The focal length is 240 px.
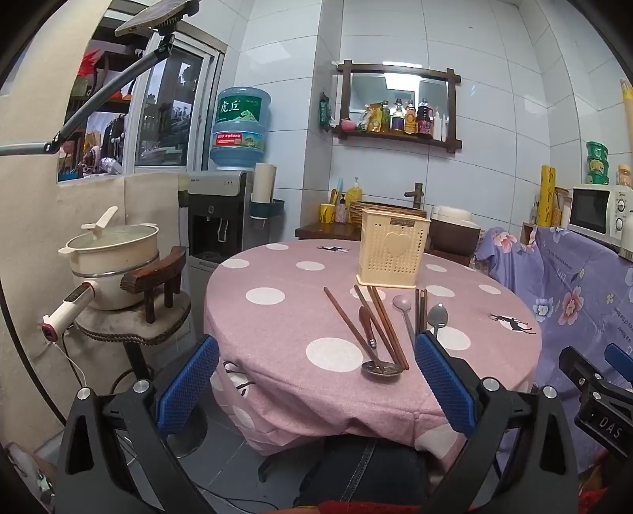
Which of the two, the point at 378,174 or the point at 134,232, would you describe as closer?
the point at 134,232

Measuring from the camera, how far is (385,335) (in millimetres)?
323

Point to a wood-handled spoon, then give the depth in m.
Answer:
(374, 354), 0.278 m

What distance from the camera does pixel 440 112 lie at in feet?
3.593

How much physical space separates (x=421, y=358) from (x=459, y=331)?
308 mm

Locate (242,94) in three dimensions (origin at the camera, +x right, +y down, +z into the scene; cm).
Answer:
(-32.2, -73.9, 82.7)

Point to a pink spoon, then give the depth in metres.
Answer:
(404, 312), 0.391 metres

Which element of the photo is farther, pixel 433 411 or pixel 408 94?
pixel 408 94

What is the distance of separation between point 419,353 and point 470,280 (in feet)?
2.051

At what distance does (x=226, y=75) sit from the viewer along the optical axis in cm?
97.8

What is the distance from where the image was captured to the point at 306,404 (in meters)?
0.219

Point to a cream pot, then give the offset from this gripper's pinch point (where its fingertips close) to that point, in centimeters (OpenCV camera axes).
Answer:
(115,257), offset (-45.0, -5.1, 27.2)

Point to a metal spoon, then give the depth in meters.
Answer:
(437, 316), 0.360 meters

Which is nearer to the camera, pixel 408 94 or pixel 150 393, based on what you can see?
pixel 150 393

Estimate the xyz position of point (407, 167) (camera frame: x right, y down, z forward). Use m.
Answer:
(0.530, -0.572, 1.267)

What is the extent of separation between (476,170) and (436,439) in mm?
1440

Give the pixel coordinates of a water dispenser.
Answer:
(220, 213)

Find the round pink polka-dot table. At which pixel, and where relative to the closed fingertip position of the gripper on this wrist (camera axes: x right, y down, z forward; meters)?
[276, 328], offset (-0.056, 0.053, 0.196)

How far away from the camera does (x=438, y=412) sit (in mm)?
190

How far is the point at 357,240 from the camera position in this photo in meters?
1.023

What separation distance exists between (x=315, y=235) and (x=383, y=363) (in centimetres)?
85.8

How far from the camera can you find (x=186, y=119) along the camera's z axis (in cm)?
93.7

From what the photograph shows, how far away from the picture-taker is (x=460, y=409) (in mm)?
61
